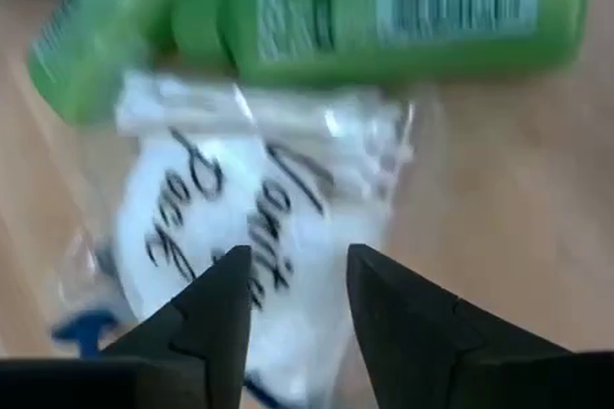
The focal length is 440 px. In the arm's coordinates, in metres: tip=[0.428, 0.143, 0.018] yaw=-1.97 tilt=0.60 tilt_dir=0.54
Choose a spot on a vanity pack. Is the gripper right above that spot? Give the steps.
Vanity pack: at (290, 308)
Where the gripper would land: (310, 268)
Gap right in the image: about -0.005 m
Gap up in the image: about -0.011 m
Image right, in the arm's axes = (cos(yaw), sin(yaw)) = (cos(-1.97), sin(-1.97)) = (-0.389, -0.921)
Image up, in the arm's axes = (-sin(yaw), cos(yaw)) = (0.921, -0.389)
Move = gap right * image right + gap up * image up = -0.005 * (-0.389, -0.921) + (-0.011) * (0.921, -0.389) = (-0.008, 0.009) m
Goal = tip + move = (0.428, 0.143) + (-0.008, 0.009) = (0.420, 0.152) m
Distance to move = sqrt((-0.008)^2 + 0.009^2) = 0.012 m
Lined up (within 0.02 m)? 0.012 < 0.02, so yes
